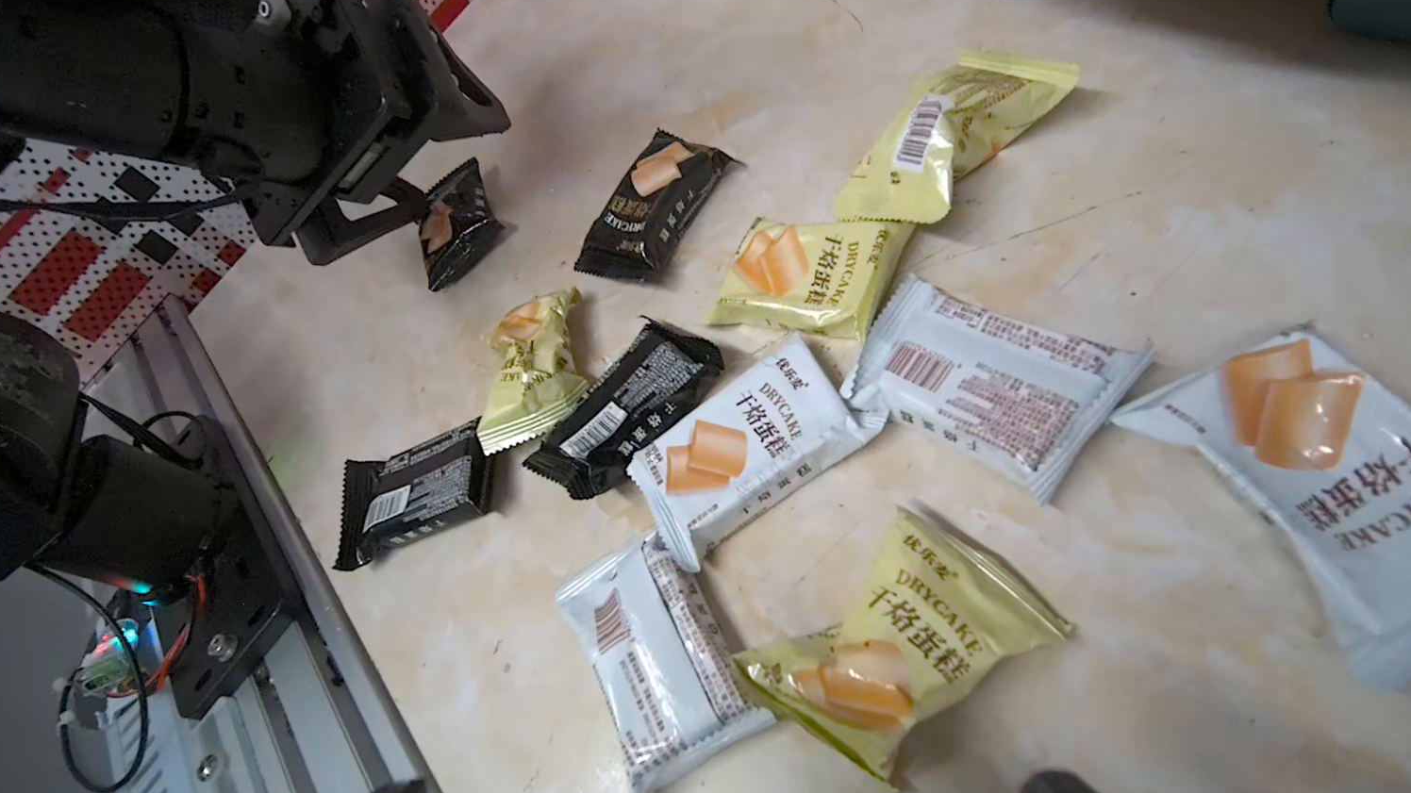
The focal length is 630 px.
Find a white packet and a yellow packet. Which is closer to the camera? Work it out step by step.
White packet: at (660, 666), depth ≈ 19.9 cm
Yellow packet: at (904, 654), depth ≈ 16.1 cm
Comparison: 16.1 < 19.9
Closer: yellow packet
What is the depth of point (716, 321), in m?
0.272
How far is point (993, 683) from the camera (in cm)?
17.8
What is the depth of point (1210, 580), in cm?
16.7
